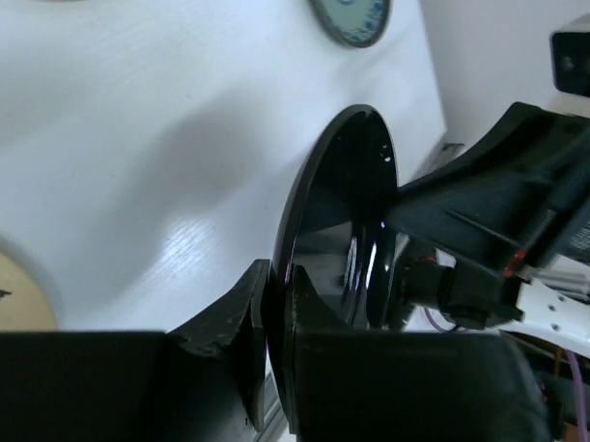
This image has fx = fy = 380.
In terms of distance to the camera, which is greater: pixel column 425, row 206 or pixel column 138, row 288?
pixel column 138, row 288

From the camera, how far is pixel column 371, row 154? Measure in mm.
201

Is it the case that pixel column 178, row 105 is closer to the camera than pixel column 555, row 159?
no

Tell me how far into the scene pixel column 210, row 150 sits, measured from the camera. Measure in mm.
307

I need to know: is pixel column 549, row 300 over 700 mm from the camera?
no

